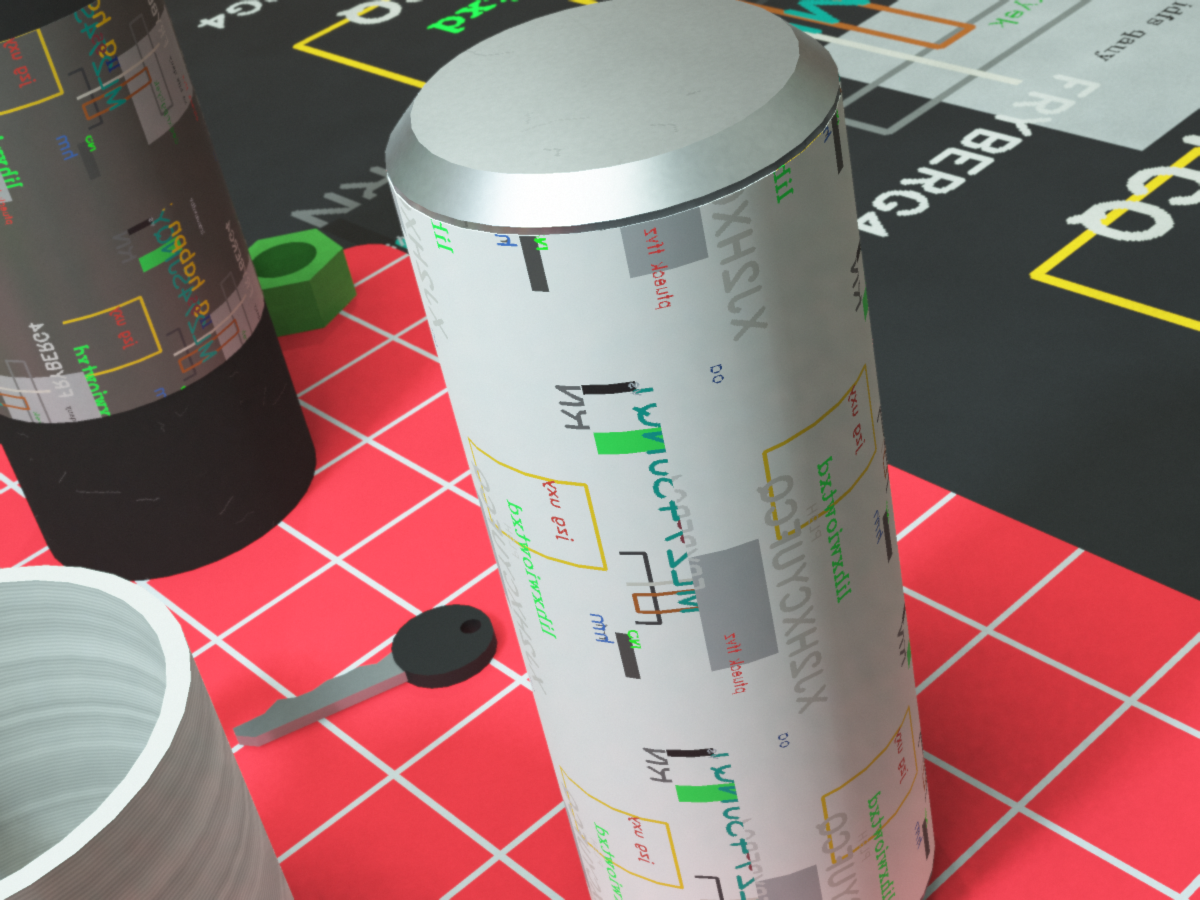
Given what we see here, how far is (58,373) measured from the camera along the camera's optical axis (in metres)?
0.35

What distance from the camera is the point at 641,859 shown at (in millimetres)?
258

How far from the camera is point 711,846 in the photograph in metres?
0.25

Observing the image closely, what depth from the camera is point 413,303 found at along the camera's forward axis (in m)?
0.46

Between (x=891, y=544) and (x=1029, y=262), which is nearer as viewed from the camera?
(x=891, y=544)

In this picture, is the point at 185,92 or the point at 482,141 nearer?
the point at 482,141

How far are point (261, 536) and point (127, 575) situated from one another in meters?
0.03

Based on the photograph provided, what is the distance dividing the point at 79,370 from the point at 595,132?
18.0 cm

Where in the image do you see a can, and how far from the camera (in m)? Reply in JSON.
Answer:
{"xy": [678, 441], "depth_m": 0.213}

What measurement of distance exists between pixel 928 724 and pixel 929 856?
0.04 metres

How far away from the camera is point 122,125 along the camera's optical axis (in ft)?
1.11

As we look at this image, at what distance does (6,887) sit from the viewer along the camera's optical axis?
0.679 feet

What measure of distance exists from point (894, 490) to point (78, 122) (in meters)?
0.16

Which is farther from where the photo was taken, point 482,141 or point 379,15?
point 379,15

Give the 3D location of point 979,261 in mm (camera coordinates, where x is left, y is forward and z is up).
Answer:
(-85, 425, 42)

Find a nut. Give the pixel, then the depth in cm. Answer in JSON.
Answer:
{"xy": [302, 280], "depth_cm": 44.7}

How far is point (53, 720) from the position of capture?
0.27 meters

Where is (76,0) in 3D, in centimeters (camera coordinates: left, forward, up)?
(8.9, 32.4, 7.7)

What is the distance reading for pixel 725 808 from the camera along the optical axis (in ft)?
0.81
